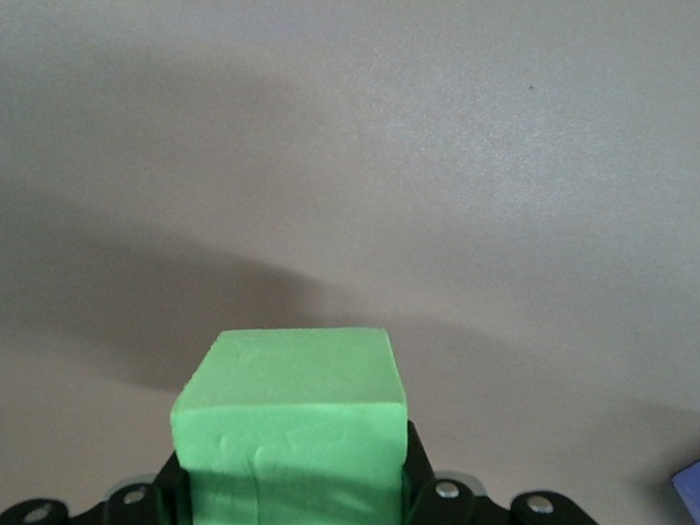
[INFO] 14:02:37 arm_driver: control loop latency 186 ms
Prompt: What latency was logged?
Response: 186 ms

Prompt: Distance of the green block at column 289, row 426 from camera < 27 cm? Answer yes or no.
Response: Yes

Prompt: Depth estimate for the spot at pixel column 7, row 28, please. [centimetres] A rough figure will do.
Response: 18 cm

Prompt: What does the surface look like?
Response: Plain, smooth and greyish

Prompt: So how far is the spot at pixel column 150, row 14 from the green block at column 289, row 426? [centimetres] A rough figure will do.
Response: 16 cm

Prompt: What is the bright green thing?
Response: It is a green block held between the black gripper fingers.

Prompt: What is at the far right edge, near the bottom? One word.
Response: Block

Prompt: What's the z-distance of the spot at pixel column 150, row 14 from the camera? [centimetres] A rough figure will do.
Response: 19 cm

